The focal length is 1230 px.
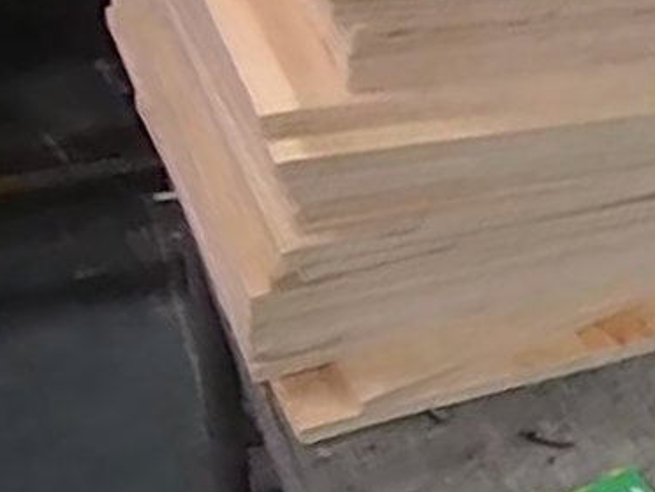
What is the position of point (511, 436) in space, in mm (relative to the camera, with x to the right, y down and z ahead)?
(125, 129, 827)

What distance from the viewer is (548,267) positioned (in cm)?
84.8

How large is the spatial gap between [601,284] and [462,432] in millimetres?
153

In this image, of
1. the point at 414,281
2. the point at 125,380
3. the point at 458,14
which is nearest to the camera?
the point at 458,14

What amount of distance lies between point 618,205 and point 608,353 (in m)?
0.121

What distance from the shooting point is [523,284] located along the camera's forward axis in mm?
851

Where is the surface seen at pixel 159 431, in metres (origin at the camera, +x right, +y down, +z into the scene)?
(-0.204, 0.226, 1.517)

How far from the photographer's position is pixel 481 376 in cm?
85.6

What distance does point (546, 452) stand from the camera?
81.8 centimetres

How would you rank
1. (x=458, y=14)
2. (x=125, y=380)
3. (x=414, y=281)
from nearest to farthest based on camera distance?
(x=458, y=14) < (x=414, y=281) < (x=125, y=380)

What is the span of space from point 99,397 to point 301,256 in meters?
0.925

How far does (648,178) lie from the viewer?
0.802 meters

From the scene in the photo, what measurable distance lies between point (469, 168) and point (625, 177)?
120mm

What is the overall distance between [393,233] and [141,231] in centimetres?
113.1

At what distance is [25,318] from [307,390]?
97.4 cm

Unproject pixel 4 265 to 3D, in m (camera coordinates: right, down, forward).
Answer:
(-0.477, 0.030, 1.880)

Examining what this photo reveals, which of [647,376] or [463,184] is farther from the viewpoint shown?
[647,376]

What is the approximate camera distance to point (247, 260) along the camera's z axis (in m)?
0.783

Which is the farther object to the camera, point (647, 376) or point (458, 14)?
point (647, 376)

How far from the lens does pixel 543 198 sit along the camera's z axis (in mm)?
785

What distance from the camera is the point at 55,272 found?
1882mm

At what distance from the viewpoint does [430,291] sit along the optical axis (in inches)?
32.34

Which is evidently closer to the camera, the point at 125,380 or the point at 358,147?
the point at 358,147
